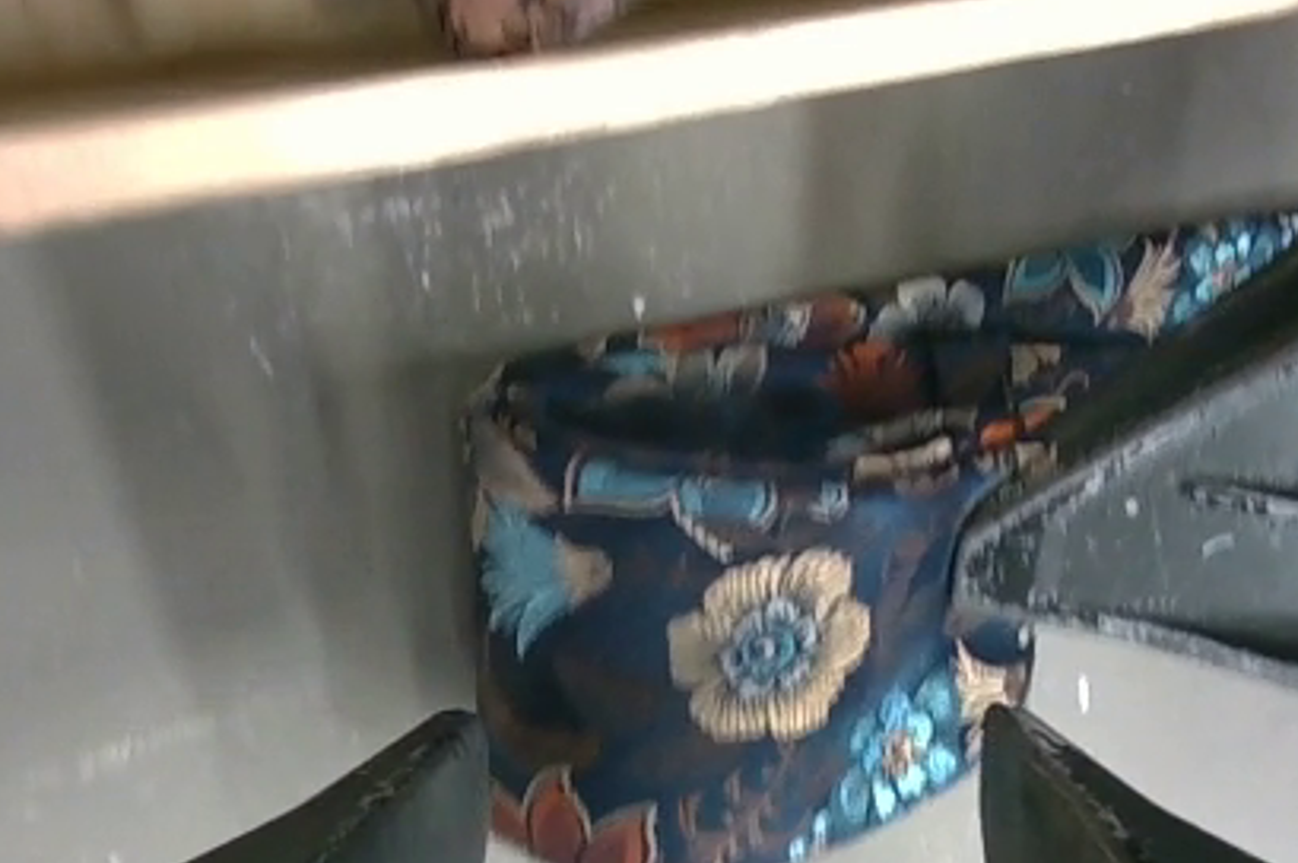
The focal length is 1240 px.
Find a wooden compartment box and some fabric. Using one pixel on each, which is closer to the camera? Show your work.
Wooden compartment box: at (74, 36), depth ≈ 12.7 cm
Fabric: at (728, 674), depth ≈ 16.2 cm
Depths: 12.7 < 16.2
Closer: wooden compartment box
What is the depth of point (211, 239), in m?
0.14
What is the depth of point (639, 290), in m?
0.18
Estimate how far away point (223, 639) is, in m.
0.16
